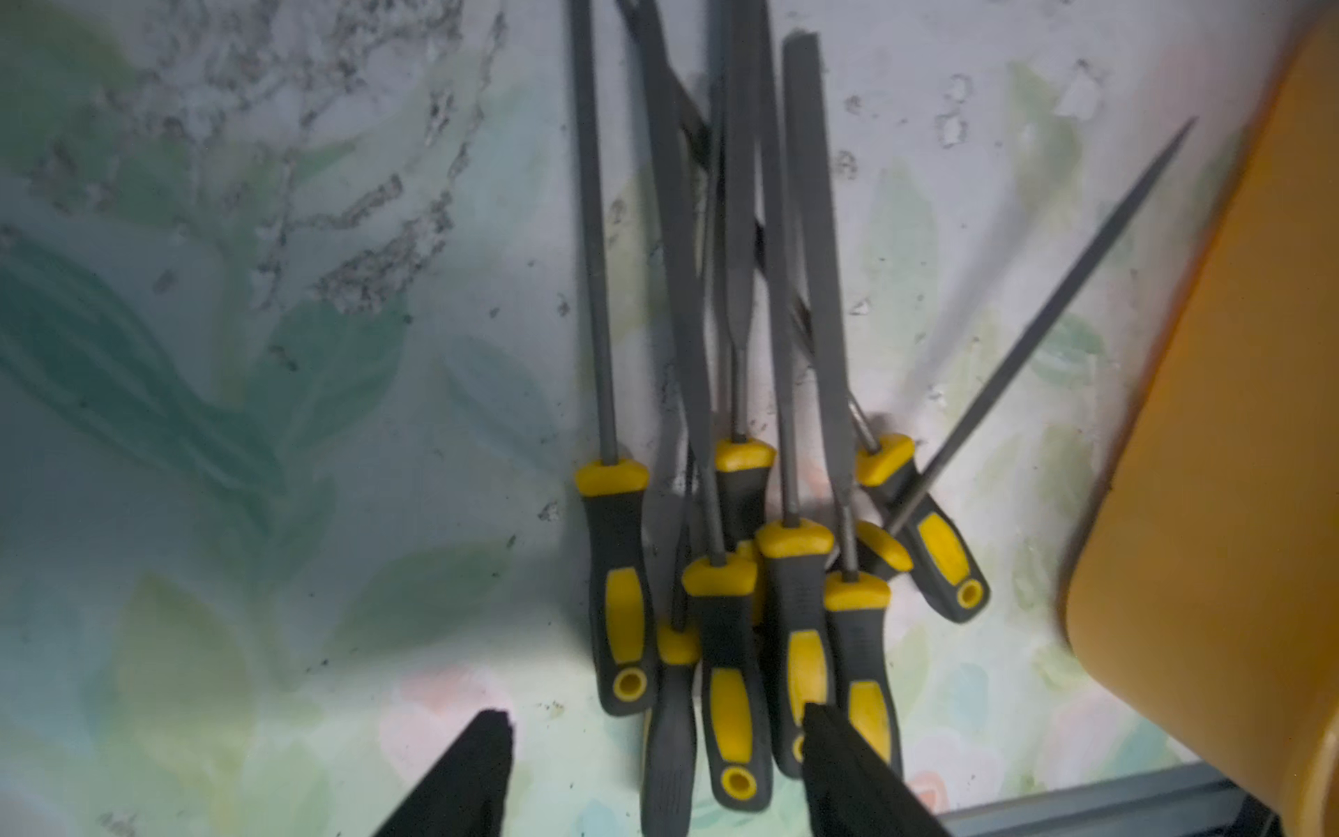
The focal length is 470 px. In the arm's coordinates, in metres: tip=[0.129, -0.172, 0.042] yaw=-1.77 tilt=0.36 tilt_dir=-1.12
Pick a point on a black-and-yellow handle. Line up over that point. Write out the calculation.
Black-and-yellow handle: at (611, 486)
Where the gripper would land: (637, 645)
Gap right in the picture ≈ -0.004 m
Gap up in the picture ≈ 0.036 m
Picture right, in the arm's axes = (cos(yaw), sin(yaw)) = (cos(-1.77), sin(-1.77)) = (-0.198, -0.980)
Picture up, in the arm's axes = (-sin(yaw), cos(yaw)) = (0.980, -0.198)
Move = gap right × picture right + gap up × picture up = -0.004 × (-0.198, -0.980) + 0.036 × (0.980, -0.198) = (0.036, -0.003) m
Target = tip + move = (0.129, -0.172) + (0.036, -0.003) = (0.165, -0.175) m
Length of the move = √(0.036² + (-0.003)²) = 0.036 m
Already lined up (within 0.02 m)? 0.036 ≥ 0.02, so no
